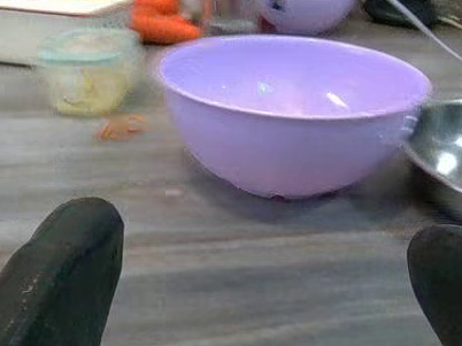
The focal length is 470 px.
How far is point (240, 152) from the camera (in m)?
0.215
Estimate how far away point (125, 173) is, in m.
0.275
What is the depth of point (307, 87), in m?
0.300
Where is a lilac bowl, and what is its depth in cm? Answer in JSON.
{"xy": [291, 117], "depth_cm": 19.1}
